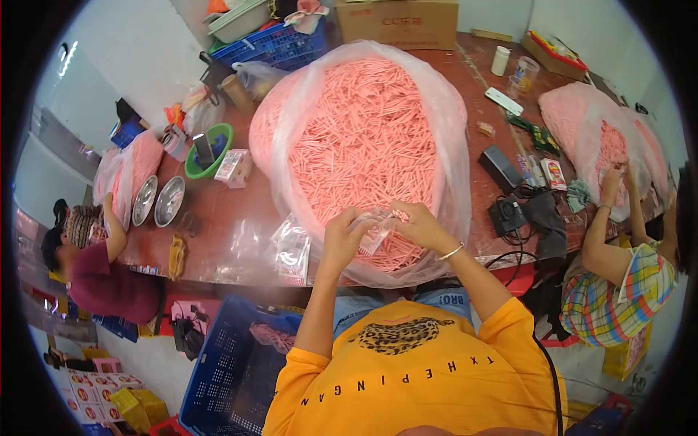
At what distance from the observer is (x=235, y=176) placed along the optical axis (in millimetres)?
583

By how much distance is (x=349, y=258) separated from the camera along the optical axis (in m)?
0.379

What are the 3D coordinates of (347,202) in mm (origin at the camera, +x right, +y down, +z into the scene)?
(-15, -37, 508)

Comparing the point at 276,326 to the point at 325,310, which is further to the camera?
the point at 276,326

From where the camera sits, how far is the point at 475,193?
19.94 inches

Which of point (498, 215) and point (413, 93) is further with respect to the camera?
point (413, 93)

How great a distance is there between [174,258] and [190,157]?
1.211 ft

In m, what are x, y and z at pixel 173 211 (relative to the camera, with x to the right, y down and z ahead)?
(-0.708, -0.028, 0.660)

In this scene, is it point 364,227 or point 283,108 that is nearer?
point 364,227

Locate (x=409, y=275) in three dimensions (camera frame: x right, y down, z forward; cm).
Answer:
(10.8, 11.2, 42.3)

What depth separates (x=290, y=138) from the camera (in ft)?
1.663

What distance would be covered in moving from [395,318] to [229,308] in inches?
24.80

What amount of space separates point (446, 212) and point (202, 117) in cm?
103.9

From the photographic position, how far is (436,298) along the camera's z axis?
22.62 inches

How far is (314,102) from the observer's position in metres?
0.503

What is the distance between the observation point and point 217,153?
61.9cm

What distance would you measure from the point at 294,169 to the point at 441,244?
36.8 centimetres

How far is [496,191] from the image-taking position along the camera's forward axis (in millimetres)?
498

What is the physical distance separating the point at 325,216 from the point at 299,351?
0.295 m

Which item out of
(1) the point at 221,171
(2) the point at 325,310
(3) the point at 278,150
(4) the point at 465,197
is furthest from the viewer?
(1) the point at 221,171

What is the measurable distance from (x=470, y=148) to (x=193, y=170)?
35.00 inches

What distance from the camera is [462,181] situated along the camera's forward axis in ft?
1.405

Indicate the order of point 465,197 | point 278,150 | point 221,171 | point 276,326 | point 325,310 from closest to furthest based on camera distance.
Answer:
point 325,310
point 465,197
point 278,150
point 221,171
point 276,326
